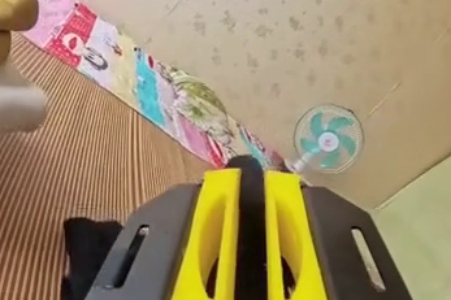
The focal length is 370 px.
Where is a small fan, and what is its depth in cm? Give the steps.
Position in the image: (328, 139)
Edges: (295, 138), (363, 138)
Size in pixels = 363 - 295 = 68 px
Real size ≈ 36.6 cm
Depth = focal length × real size / size in pixels = 370 × 36.6 / 68 = 199.1 cm
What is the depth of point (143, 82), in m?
1.353
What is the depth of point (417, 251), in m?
2.416
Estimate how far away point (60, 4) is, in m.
1.244
